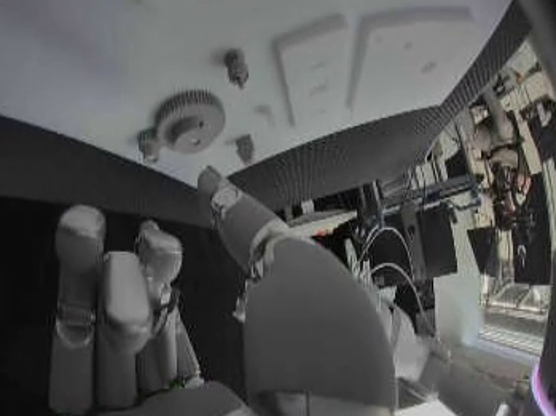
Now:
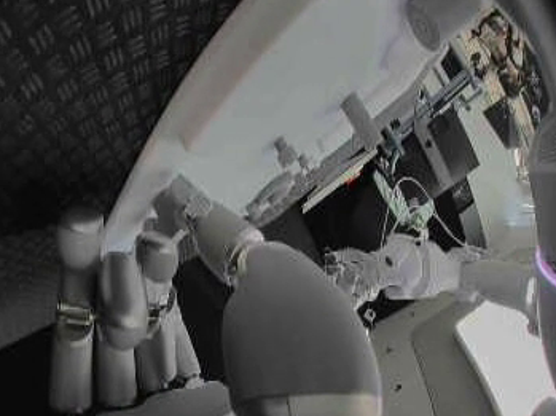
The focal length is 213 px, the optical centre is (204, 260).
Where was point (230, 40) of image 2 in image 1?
out of view
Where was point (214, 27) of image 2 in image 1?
out of view
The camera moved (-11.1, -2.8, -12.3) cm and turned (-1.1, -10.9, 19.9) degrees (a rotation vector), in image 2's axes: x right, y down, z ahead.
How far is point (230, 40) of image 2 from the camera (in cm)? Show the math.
Same point in image 1: out of view, so can't triangulate
Estimated depth ≈ 6.2 cm
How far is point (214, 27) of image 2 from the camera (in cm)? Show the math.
Same point in image 1: out of view, so can't triangulate
Estimated depth ≈ 6.3 cm
